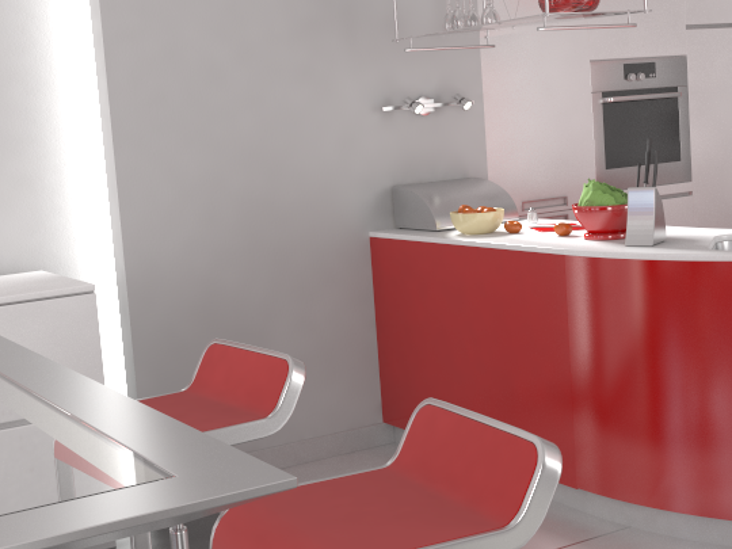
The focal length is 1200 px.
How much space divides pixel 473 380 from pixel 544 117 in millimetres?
1464

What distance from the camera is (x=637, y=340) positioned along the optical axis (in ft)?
12.0

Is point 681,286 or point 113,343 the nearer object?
point 681,286

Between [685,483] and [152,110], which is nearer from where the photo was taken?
[685,483]

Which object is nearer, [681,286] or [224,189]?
[681,286]

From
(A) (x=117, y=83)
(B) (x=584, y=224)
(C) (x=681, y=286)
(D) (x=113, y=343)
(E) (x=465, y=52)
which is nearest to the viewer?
(C) (x=681, y=286)

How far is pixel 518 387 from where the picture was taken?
4.14 m

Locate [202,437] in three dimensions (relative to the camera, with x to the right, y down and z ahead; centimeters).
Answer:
(-18, 18, 136)

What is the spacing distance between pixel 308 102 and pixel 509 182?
1034 millimetres

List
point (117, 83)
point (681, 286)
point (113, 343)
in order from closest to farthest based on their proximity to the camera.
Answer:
1. point (681, 286)
2. point (117, 83)
3. point (113, 343)

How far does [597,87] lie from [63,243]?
2490mm

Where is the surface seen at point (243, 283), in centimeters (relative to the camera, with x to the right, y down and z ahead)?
(-47, 4, 459)

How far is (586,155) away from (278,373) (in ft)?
10.4

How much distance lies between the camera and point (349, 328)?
485cm

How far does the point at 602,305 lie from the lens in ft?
12.2

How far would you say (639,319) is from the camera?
3638 mm

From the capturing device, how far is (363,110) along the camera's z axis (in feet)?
15.8

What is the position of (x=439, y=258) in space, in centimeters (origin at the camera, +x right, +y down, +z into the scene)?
(27, -6, 445)

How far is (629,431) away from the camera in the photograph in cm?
372

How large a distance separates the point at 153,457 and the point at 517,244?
2.87m

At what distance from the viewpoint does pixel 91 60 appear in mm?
4436

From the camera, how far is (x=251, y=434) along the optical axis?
2469mm

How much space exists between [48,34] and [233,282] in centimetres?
114
